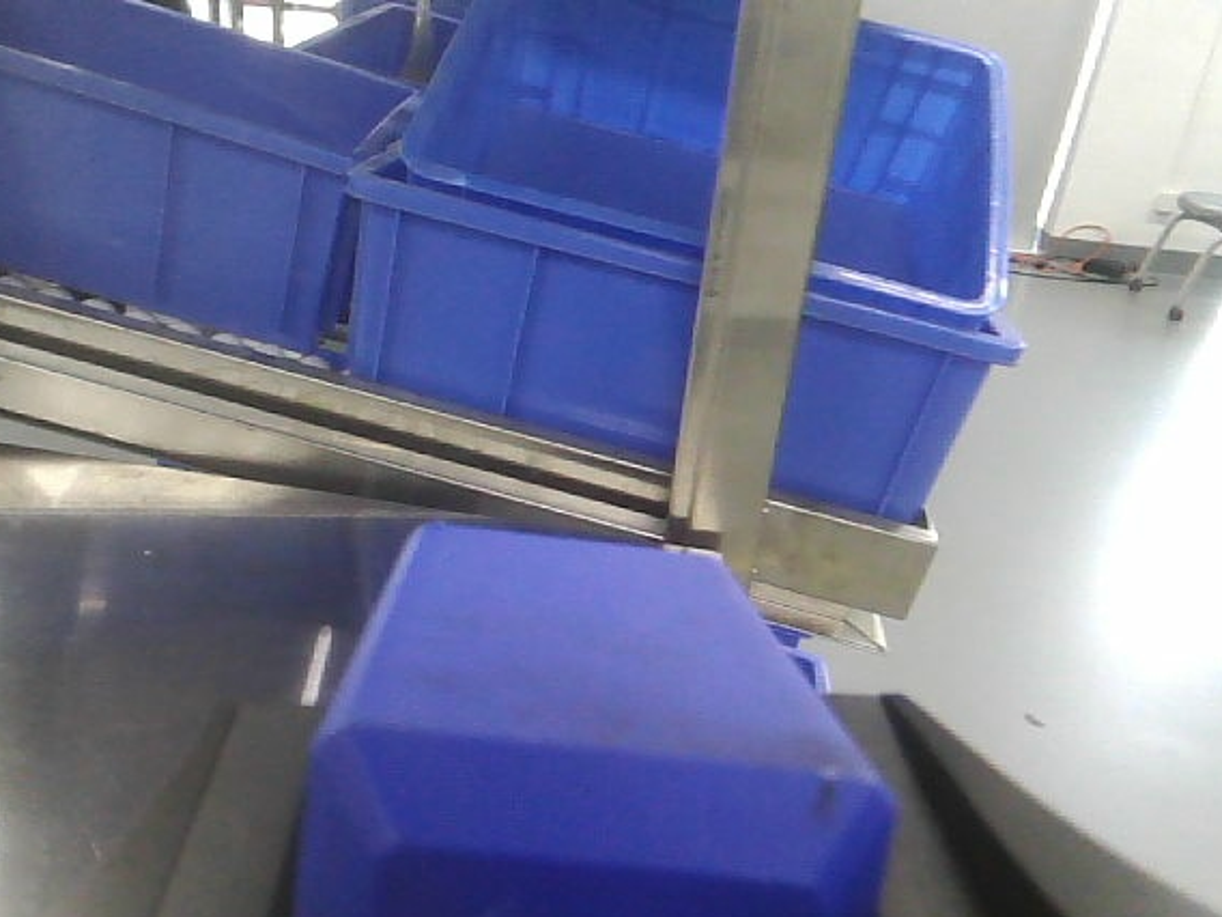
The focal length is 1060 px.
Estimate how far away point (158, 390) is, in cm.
74.4
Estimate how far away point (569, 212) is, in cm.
70.8
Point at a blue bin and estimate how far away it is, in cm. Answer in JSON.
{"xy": [528, 317], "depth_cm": 74.5}
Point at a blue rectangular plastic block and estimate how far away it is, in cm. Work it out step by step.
Location: (586, 786)
Edges: (310, 779), (881, 779)
Span in pixels = 881 - 310 = 571 px
True span ≈ 4.1 cm
Depth = focal length * true span / span in pixels = 1060 * 4.1 / 571 = 7.6 cm
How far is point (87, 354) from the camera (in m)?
0.772
